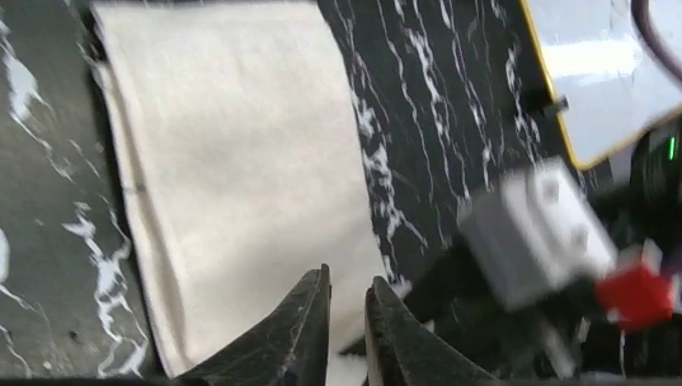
depth to pixel x=17, y=266 (inches): 9.6
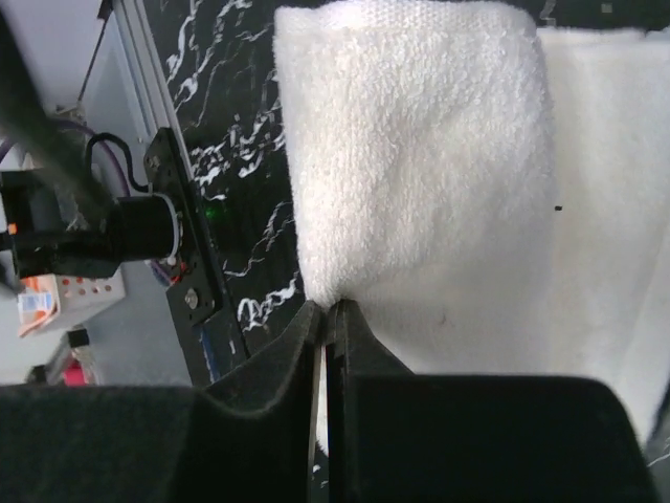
depth to pixel x=661, y=35 (inches): 6.3
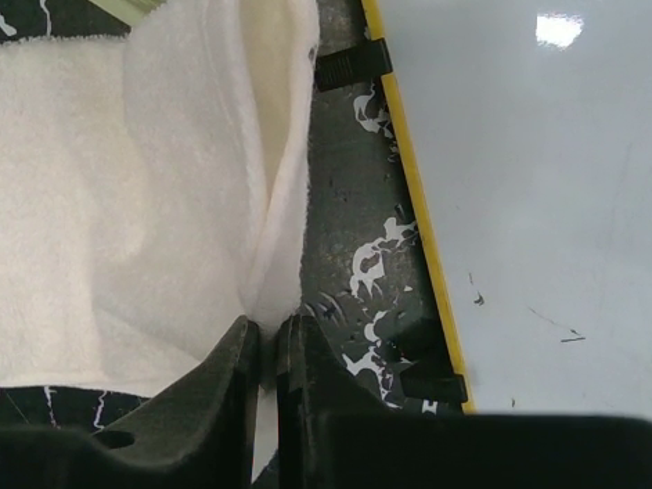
depth to pixel x=15, y=326 (inches): 10.7
